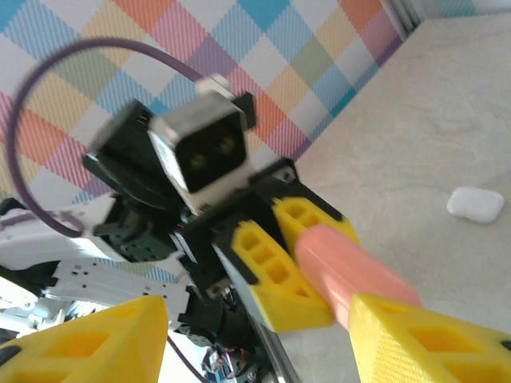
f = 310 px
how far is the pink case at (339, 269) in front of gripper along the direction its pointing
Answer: Approximately 27 millimetres.
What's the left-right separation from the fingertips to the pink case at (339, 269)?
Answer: 32 millimetres to the right to line up with the pink case at (339, 269).
